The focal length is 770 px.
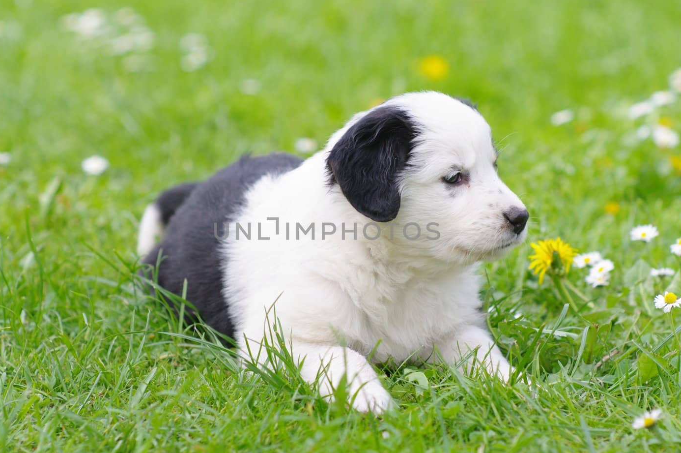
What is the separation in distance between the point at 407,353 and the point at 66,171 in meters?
2.95

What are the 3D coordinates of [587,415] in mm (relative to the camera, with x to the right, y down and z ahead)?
(764, 586, 2383)

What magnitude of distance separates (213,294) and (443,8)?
503 cm

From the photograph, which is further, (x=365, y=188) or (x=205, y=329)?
(x=205, y=329)

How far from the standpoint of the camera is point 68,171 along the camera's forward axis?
4.84 meters

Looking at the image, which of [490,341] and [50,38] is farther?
[50,38]

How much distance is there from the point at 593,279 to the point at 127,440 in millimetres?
1991

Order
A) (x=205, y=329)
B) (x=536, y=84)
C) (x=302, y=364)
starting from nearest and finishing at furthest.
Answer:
(x=302, y=364)
(x=205, y=329)
(x=536, y=84)

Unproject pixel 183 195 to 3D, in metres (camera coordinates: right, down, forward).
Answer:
(-0.79, -0.16, 3.84)

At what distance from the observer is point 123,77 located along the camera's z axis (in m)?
6.23

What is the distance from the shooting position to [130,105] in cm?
555

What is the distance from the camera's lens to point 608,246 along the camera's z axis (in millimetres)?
3655

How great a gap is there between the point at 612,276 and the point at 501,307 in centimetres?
59

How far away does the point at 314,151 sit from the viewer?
4.87 m

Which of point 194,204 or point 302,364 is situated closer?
point 302,364

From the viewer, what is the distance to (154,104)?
557 cm

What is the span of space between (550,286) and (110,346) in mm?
1821

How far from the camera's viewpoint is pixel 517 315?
3182mm

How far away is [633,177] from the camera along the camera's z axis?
4461 millimetres

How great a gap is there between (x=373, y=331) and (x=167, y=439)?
33.9 inches

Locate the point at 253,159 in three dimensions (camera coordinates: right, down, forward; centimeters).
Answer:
(-41, -32, 364)

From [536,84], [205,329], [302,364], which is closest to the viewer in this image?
[302,364]

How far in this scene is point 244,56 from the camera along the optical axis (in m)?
6.51
